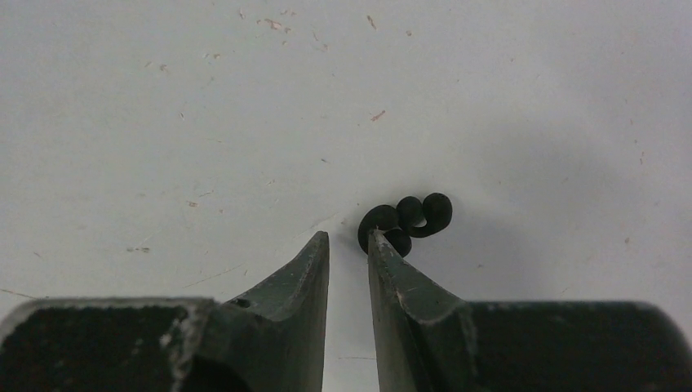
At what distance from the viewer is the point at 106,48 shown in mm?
113

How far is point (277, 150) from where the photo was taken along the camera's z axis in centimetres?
14.2

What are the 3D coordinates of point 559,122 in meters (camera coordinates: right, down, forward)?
(0.115, -0.041, 0.190)

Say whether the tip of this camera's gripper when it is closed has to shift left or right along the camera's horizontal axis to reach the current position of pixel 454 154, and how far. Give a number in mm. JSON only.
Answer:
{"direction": "right", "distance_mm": 53}

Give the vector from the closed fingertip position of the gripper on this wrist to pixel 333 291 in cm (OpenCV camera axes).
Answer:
(-0.7, 2.9, 2.0)

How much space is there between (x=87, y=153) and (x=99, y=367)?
0.380 feet

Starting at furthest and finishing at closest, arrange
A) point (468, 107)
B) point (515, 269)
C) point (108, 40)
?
point (515, 269), point (468, 107), point (108, 40)

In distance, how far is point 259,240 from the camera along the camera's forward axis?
0.491ft

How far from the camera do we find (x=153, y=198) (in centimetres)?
13.1

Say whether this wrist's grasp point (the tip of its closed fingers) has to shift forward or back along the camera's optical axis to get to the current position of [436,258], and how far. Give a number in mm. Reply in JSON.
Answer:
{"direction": "forward", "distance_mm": 37}

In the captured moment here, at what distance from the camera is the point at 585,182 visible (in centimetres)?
21.1

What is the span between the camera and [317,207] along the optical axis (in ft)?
0.508

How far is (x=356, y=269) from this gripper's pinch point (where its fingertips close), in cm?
2.8

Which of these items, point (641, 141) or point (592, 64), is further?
point (641, 141)

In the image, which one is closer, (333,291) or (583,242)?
(333,291)

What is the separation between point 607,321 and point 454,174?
147mm

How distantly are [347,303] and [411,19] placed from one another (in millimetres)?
133

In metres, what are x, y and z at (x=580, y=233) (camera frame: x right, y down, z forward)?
(0.149, 0.023, 0.223)

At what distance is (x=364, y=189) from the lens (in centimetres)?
16.0

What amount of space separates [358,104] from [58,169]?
111mm

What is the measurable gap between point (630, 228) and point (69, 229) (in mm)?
316

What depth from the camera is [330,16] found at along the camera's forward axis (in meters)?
0.135

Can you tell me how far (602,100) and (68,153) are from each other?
255mm

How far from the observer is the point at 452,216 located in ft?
0.598

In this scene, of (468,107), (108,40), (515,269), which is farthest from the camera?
(515,269)

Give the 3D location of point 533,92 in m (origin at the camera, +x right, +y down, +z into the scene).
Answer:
(0.094, -0.054, 0.178)

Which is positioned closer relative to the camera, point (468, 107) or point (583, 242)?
point (468, 107)
